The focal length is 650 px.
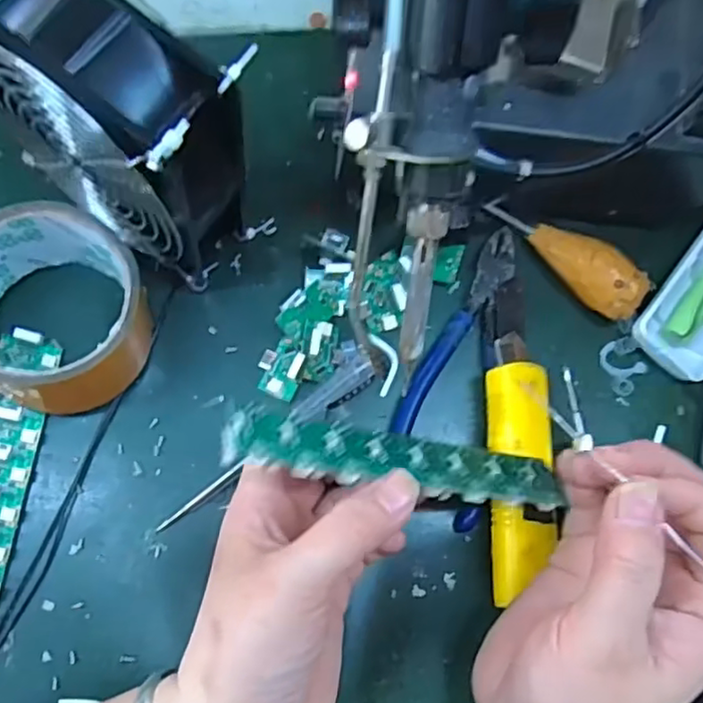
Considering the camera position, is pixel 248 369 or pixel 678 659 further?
pixel 248 369

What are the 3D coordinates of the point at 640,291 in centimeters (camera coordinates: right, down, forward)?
(13.9, -2.4, 34.3)

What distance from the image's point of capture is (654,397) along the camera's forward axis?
362 mm

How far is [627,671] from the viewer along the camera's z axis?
219mm

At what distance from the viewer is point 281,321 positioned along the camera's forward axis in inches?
13.12

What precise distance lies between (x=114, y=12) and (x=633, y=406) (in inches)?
11.67

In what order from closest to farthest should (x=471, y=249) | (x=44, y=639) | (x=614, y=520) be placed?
1. (x=614, y=520)
2. (x=44, y=639)
3. (x=471, y=249)

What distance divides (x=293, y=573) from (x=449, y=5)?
0.571 ft

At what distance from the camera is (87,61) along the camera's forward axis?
0.241 m

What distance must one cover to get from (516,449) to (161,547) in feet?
0.591

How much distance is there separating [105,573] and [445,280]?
0.754ft

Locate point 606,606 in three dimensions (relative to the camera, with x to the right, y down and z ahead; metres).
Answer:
(0.086, 0.089, 0.223)

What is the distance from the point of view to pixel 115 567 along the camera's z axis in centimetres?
30.4

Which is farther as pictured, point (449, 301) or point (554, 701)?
point (449, 301)

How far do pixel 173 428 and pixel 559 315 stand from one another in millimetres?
211

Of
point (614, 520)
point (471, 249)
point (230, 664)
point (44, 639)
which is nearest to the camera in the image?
point (230, 664)

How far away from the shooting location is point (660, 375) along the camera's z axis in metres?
0.362

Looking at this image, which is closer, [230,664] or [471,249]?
[230,664]

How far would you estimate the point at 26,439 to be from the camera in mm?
310

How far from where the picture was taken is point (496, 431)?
12.74 inches

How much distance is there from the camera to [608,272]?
0.345 metres

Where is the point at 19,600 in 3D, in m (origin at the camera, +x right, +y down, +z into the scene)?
(-0.165, 0.124, 0.294)

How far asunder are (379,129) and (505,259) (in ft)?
0.569
